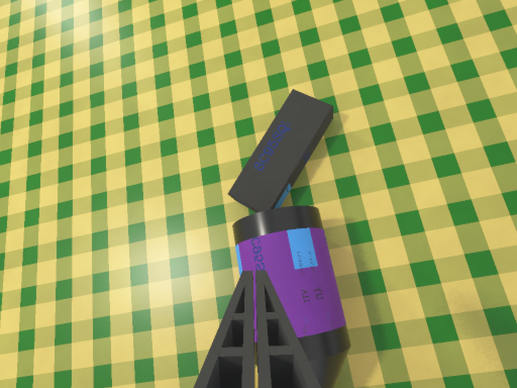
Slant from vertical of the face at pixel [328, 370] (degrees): 38
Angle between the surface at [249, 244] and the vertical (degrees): 59
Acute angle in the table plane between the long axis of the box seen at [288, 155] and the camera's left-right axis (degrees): 58
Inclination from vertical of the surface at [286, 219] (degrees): 71
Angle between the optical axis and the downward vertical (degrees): 20
